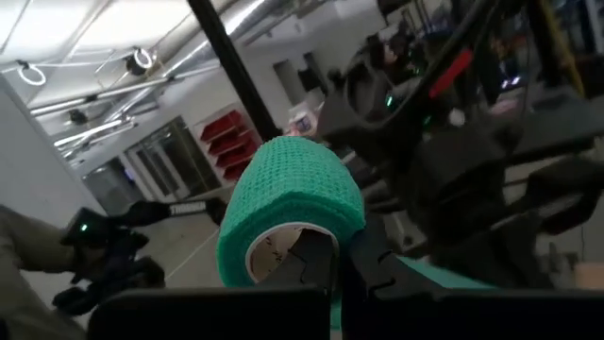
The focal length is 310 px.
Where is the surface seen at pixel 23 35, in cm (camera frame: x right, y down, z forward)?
(-270.7, -130.9, 290.5)

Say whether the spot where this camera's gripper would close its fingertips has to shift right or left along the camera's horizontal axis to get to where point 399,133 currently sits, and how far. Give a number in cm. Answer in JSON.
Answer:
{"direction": "right", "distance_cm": 6.6}

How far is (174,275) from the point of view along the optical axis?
12.225 feet

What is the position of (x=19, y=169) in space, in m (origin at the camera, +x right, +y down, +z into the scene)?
(-2.059, -0.014, 2.176)

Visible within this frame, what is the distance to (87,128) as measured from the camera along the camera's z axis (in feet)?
16.171

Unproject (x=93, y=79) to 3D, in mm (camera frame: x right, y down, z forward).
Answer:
(-2964, -1291, 4246)

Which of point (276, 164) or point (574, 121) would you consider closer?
point (276, 164)

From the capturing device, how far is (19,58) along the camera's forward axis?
3.139m

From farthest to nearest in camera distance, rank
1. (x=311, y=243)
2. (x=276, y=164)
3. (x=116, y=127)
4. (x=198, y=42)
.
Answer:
1. (x=116, y=127)
2. (x=198, y=42)
3. (x=276, y=164)
4. (x=311, y=243)

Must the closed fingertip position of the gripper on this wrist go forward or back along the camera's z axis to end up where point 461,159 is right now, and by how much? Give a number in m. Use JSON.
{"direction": "forward", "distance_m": 0.101}

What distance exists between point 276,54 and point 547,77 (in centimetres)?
464.4

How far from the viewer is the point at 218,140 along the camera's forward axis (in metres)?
5.555

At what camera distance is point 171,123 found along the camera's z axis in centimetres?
541.3

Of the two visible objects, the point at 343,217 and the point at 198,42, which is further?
the point at 198,42

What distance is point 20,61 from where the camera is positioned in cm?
319.0

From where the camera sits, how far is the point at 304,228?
8.6cm

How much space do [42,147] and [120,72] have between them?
2.579m

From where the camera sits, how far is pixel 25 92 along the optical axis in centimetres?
342.0

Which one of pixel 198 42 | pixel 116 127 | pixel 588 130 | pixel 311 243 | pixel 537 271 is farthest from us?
pixel 116 127

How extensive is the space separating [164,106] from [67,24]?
92.67 inches

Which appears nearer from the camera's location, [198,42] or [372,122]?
[372,122]

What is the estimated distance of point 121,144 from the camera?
205.22 inches

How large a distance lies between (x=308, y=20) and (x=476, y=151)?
5.502m

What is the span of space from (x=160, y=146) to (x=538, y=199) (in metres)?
5.880

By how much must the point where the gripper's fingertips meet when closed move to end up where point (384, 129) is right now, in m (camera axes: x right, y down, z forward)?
(0.052, -0.051, 0.127)

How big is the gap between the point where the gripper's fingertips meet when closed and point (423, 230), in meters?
0.161

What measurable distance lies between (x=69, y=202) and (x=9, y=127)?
671mm
